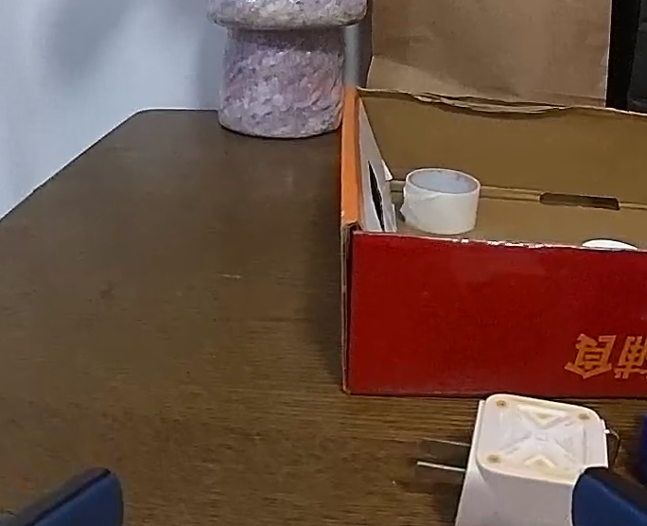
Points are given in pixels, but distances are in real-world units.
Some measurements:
Question: What is the Euclidean distance between the point at x=1, y=80 and the point at x=82, y=67?
Answer: approximately 0.106m

Question: Looking at this photo, what's the depth of the point at x=117, y=323?
Answer: approximately 0.321m

Question: Say how far the point at x=37, y=358 is from the point at x=86, y=376.
Answer: approximately 0.030m

Question: Depth estimate for the point at x=271, y=360, please.
Answer: approximately 0.296m

